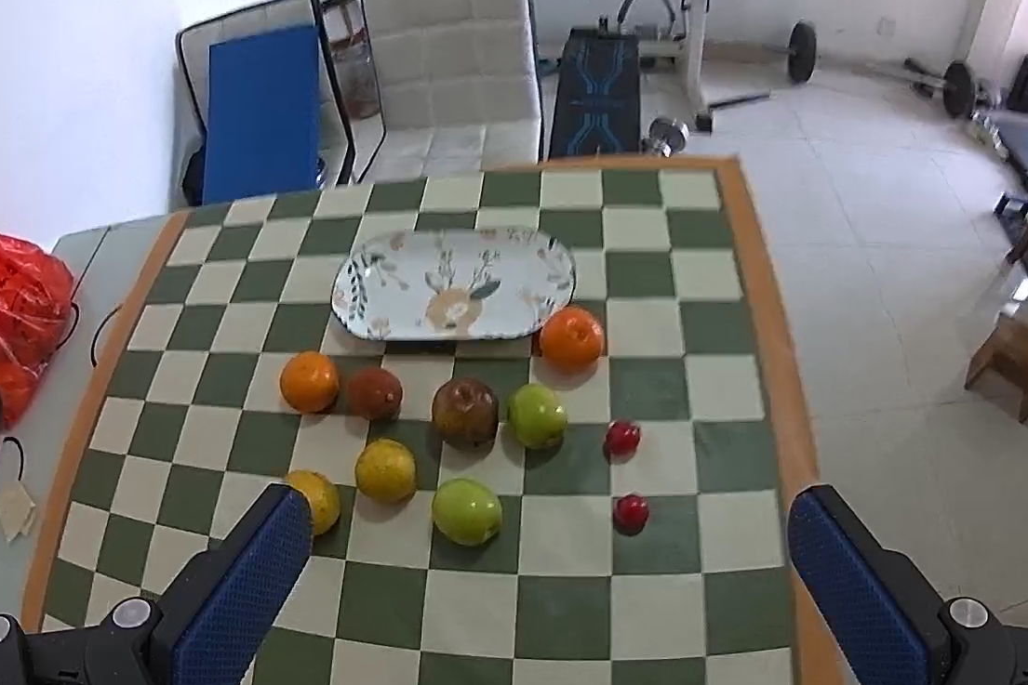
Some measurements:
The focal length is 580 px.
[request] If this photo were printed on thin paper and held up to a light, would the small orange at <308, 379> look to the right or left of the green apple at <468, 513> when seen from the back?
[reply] right
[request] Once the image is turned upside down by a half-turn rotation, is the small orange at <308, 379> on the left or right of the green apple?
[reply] right
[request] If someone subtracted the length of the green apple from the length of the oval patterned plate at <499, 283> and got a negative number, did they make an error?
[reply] yes
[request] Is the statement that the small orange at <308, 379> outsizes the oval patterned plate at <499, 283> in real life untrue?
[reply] yes
